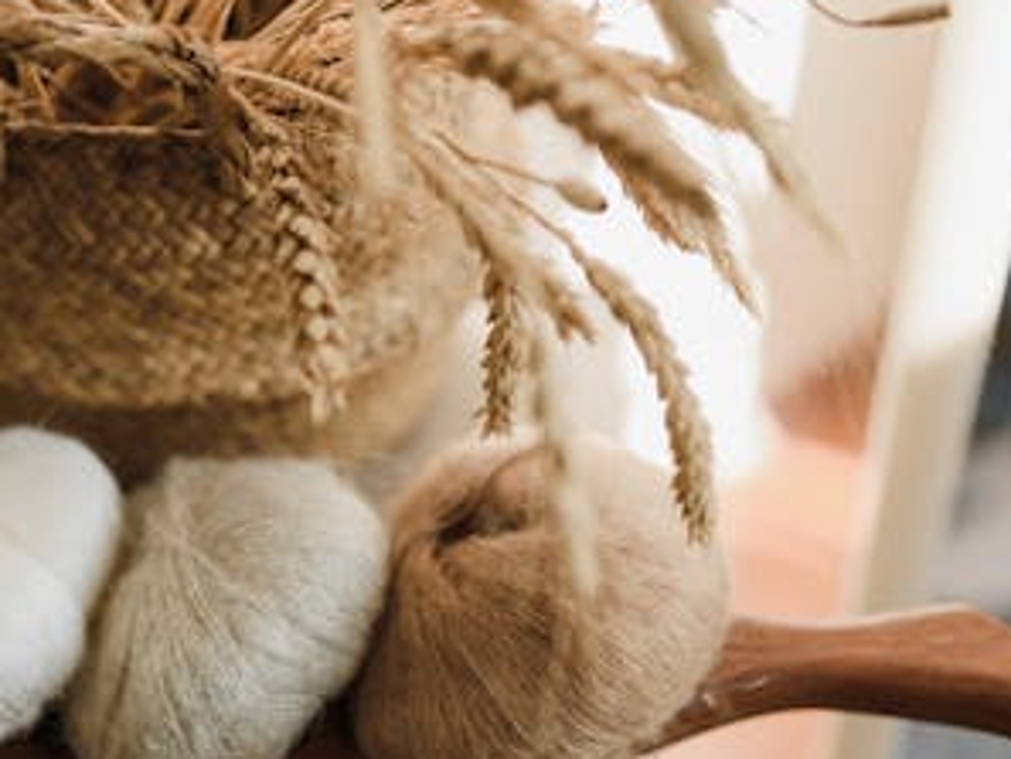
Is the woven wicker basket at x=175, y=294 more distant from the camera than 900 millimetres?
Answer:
Nope
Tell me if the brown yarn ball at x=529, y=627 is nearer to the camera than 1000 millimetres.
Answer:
Yep
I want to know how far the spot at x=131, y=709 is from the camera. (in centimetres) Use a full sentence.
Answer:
Looking through the camera, the spot at x=131, y=709 is about 53 centimetres away.
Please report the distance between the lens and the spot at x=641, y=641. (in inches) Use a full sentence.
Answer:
From where the picture was taken, the spot at x=641, y=641 is about 20 inches away.
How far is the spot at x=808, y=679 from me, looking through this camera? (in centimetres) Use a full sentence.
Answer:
In this image, the depth of the spot at x=808, y=679 is roughly 56 centimetres.
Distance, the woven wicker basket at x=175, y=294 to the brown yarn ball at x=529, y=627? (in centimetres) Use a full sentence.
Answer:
The woven wicker basket at x=175, y=294 and the brown yarn ball at x=529, y=627 sit about 14 centimetres from each other.
